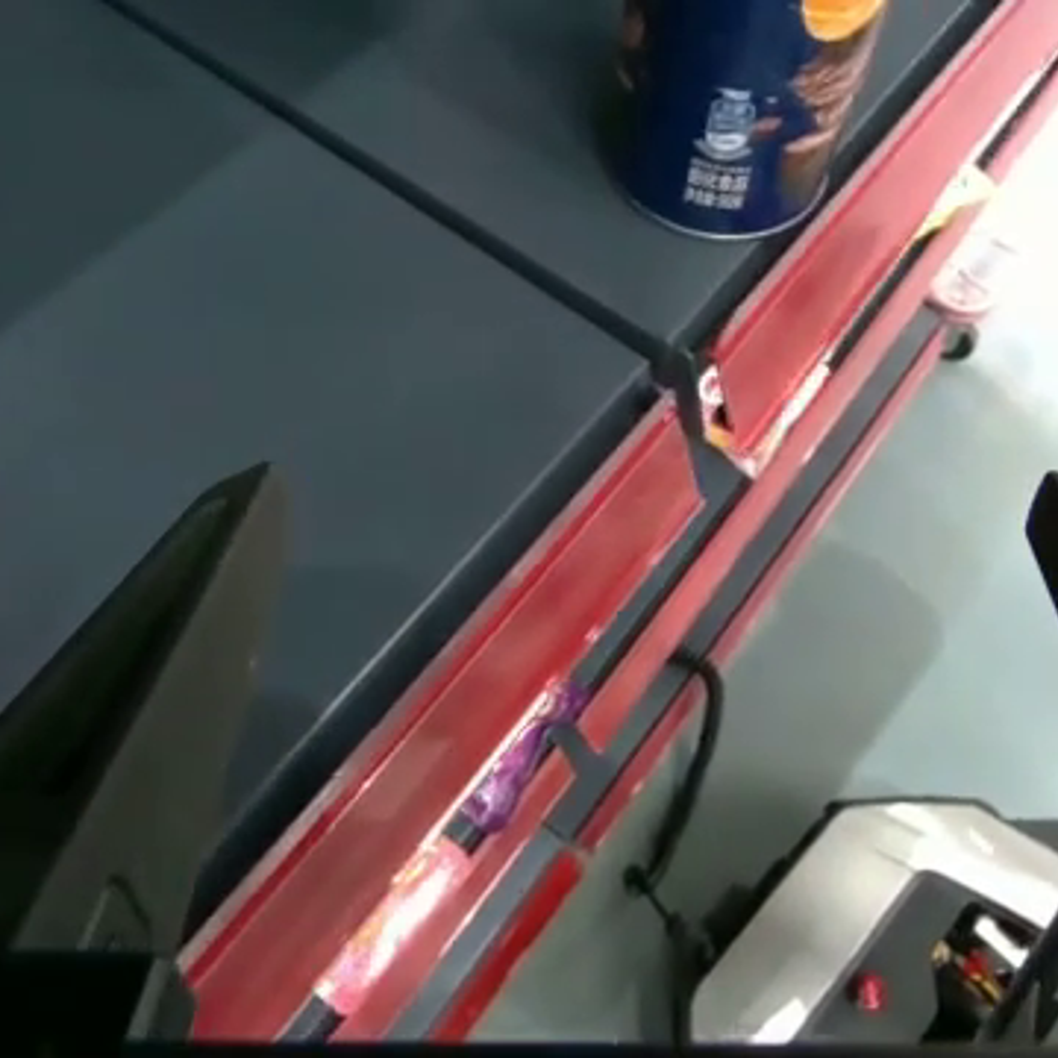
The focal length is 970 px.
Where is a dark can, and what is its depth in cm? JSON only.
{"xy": [742, 69], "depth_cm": 23.5}
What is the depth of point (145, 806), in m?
0.085
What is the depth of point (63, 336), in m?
0.250
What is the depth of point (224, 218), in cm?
27.1
